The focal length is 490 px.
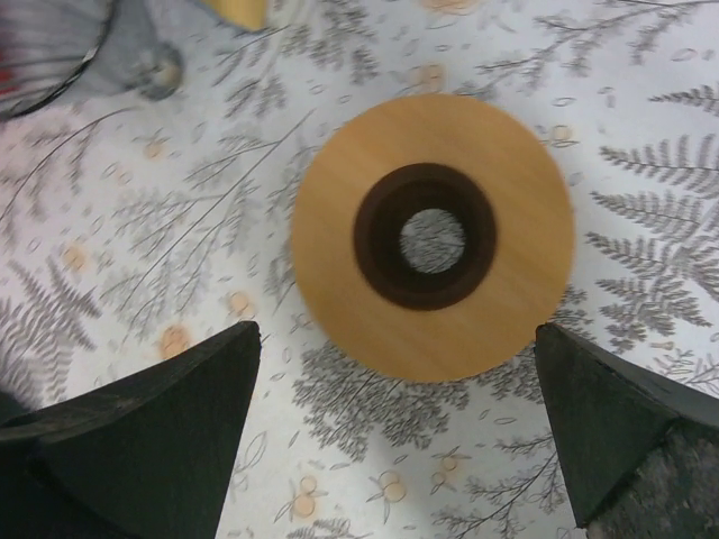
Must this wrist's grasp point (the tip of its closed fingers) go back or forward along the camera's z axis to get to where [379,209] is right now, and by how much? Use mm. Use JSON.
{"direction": "forward", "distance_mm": 59}

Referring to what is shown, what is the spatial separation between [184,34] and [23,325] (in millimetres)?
190

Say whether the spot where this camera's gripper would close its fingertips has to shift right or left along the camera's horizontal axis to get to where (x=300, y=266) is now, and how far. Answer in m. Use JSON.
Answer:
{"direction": "left", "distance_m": 0.037}

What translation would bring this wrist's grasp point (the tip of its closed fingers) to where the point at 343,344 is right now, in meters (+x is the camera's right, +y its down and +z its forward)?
(-0.018, 0.012, 0.062)

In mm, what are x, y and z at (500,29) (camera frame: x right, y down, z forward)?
(65, -110, 218)

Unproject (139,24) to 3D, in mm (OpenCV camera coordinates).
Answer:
(-120, -135, 277)

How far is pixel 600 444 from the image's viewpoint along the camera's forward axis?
0.320ft

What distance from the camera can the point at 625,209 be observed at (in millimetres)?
200

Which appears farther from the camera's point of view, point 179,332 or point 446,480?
point 179,332

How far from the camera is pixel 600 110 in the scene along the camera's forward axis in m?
0.204

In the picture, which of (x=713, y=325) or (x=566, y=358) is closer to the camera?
(x=566, y=358)

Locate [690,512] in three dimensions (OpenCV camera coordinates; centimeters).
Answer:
(4.8, 3.6, 6.6)

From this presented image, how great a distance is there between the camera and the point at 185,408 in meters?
0.102

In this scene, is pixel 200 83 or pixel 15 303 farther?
pixel 15 303

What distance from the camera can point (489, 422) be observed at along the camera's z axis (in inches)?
8.46

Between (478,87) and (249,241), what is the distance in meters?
0.134

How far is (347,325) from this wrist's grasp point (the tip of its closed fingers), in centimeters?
6.3

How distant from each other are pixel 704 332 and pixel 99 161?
315 millimetres

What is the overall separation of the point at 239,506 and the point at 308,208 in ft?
0.516

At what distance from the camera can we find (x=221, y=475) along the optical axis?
0.122 meters

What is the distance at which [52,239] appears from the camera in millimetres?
291

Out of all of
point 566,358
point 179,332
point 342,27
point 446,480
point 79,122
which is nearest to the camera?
point 566,358

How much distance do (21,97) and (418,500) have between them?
12.18 inches

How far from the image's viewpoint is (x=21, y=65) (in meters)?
0.295

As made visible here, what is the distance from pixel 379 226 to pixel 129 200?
150 millimetres

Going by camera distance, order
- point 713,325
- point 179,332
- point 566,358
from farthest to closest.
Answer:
point 179,332 → point 713,325 → point 566,358

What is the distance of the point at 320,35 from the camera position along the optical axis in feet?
0.802
